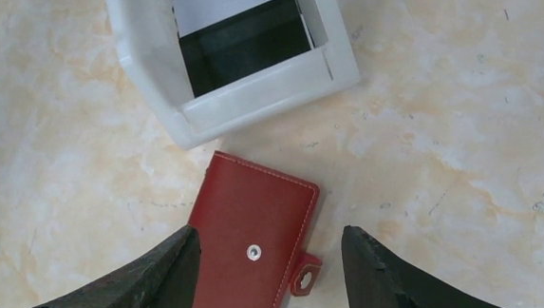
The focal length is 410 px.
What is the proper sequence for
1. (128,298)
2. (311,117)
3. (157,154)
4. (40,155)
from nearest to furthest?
1. (128,298)
2. (311,117)
3. (157,154)
4. (40,155)

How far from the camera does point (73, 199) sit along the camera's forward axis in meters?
0.314

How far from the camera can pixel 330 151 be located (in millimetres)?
266

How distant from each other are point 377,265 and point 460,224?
159mm

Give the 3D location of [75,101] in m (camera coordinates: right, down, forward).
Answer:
(-0.156, -0.042, 0.332)

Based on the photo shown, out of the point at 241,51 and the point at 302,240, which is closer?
the point at 302,240

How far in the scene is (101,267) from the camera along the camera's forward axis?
0.971 ft

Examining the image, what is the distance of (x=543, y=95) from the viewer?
0.237 metres

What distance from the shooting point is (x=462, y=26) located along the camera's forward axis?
0.849ft

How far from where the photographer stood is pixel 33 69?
35.1cm

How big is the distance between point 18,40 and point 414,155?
13.41 inches

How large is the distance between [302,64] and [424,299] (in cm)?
17.7

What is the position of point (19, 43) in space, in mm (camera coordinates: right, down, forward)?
(-217, -95, 362)

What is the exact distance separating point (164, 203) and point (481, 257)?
0.208 meters

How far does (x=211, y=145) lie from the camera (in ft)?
0.954

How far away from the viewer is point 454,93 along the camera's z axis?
25.2 cm

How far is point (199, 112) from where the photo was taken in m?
0.251

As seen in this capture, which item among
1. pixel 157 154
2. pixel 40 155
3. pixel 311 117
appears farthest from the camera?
pixel 40 155

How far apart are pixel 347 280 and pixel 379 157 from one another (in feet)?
0.438

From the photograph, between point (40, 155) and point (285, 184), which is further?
point (40, 155)

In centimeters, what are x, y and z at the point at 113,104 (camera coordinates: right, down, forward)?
(-12.2, -3.8, 32.1)

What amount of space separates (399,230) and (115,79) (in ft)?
0.782

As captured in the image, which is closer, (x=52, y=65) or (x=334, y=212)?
(x=334, y=212)
